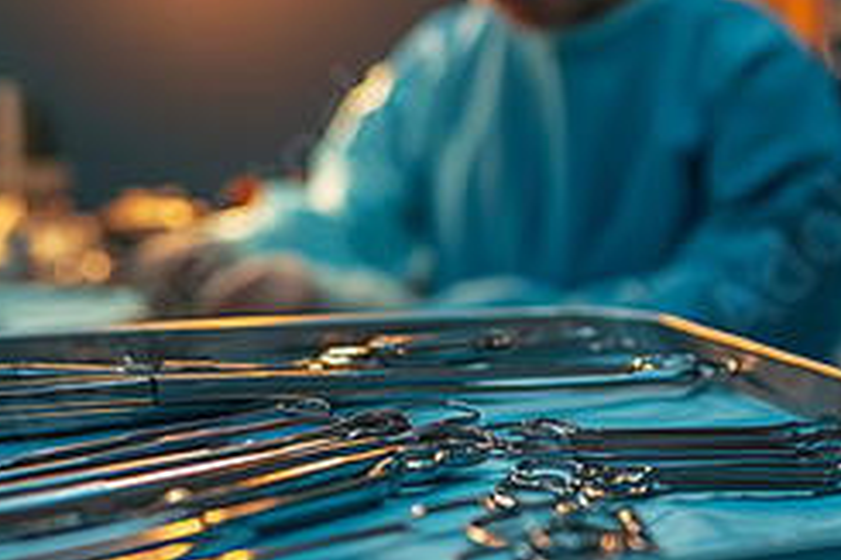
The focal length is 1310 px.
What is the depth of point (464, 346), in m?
0.715
